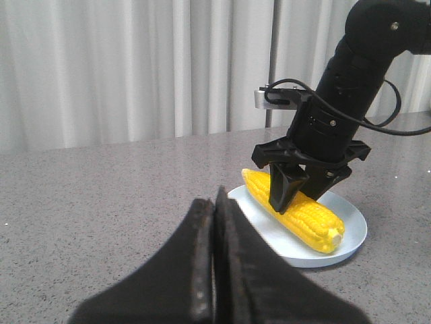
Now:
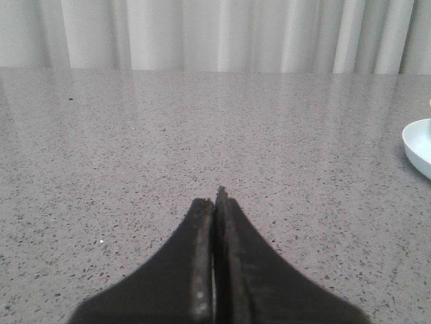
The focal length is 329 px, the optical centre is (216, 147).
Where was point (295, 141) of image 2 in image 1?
[140, 226]
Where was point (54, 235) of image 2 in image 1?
out of view
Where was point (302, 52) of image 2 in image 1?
[146, 122]
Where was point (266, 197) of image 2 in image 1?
hidden
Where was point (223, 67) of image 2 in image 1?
[70, 143]
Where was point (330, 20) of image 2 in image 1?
[165, 94]
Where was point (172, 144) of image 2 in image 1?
[18, 258]
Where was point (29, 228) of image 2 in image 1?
out of view
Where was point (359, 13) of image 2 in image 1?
[187, 88]
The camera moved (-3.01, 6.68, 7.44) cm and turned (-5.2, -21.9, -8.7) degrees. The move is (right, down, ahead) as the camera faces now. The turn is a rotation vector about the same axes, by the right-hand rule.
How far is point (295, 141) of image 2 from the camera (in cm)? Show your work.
In image 1: (140, 226)
Lens distortion: small
Corrected for the turn = (140, 226) rotated by (5.2, 21.9, 8.7) degrees = (259, 191)
Shift in y = 191 - 141 = 50 px
Pixels from centre = 191 - 147 = 44 px
Depth = (focal length · move down - pixels from centre · move ahead) / shift = (329 · 6.68 - 44 · 7.44) / 50 = (2197.72 - 327.36) / 50 = 1870.36 / 50 = 37.4 cm
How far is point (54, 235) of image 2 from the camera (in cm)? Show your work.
In image 1: out of view, so can't triangulate
Depth by eye ≈ 22.7 cm
